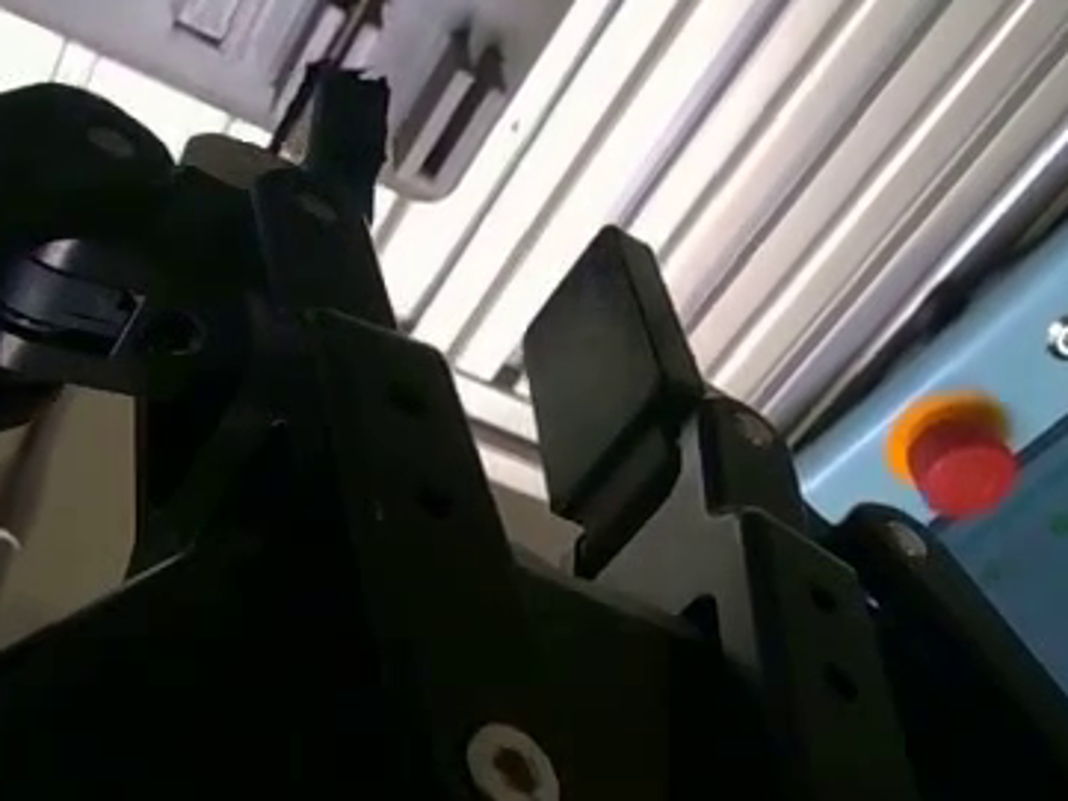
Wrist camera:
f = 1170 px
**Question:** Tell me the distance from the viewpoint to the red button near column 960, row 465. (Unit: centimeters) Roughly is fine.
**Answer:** Around 34 centimeters.

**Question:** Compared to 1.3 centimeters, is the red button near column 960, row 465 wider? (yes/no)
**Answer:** Yes

